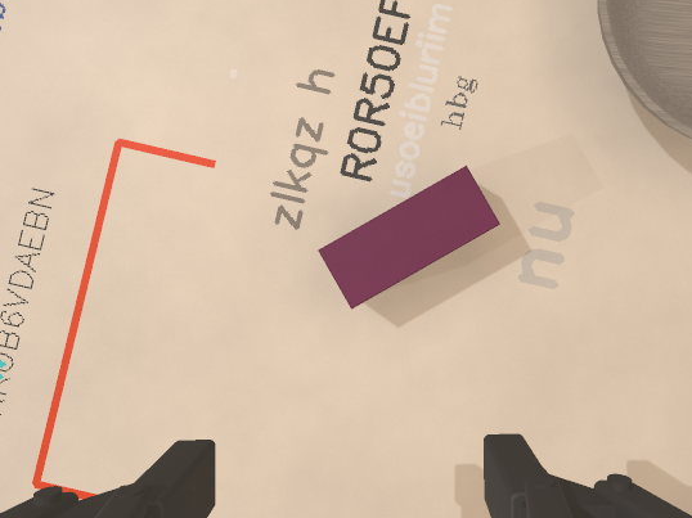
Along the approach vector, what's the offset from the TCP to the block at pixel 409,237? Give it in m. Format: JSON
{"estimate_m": 0.093}

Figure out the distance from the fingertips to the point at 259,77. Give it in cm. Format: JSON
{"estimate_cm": 19.1}

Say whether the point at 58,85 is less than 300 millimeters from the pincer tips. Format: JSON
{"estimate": true}

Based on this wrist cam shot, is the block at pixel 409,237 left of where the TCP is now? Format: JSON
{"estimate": false}

